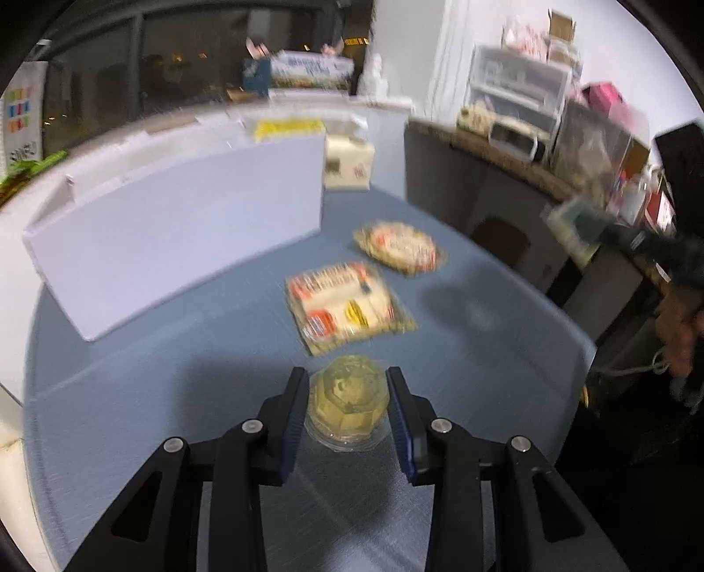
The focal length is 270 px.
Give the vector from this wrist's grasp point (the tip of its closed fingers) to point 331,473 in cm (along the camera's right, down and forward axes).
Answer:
(-0.9, 6.3, 0.5)

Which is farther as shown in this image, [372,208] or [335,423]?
[372,208]

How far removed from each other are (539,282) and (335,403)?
126.7cm

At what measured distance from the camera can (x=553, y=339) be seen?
23.7 cm

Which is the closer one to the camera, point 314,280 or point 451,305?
point 314,280

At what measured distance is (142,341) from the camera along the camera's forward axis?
17.4 centimetres

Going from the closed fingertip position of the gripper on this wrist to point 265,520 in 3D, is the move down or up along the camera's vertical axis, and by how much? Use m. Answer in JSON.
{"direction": "down", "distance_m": 0.084}

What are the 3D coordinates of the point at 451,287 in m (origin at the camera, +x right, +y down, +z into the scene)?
(0.108, -0.017, 0.268)

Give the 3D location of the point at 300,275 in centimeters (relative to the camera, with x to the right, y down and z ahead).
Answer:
(-4.4, -2.7, 25.0)

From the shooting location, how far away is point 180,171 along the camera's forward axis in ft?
0.504

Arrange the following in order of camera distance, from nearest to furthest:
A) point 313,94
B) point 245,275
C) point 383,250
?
point 245,275
point 383,250
point 313,94

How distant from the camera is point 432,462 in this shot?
6.5 cm

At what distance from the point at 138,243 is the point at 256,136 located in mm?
213

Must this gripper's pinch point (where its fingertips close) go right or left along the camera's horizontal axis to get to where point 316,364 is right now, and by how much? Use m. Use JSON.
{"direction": "left", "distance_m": 0.021}

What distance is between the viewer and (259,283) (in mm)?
237

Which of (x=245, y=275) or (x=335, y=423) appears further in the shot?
(x=245, y=275)

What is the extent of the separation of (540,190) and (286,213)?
19.79 inches

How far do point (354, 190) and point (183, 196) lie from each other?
29.8cm

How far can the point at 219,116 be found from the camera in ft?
1.083

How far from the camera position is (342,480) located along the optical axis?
0.134m

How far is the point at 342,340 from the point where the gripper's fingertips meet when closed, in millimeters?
64

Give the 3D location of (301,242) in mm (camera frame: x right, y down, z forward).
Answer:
(-50, -68, 289)

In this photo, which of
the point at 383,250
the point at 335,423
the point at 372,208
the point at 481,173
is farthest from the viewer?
the point at 481,173

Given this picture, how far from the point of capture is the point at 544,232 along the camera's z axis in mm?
909

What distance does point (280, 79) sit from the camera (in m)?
0.553

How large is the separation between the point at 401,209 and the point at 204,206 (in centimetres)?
28.5

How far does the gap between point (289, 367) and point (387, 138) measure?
0.631 m
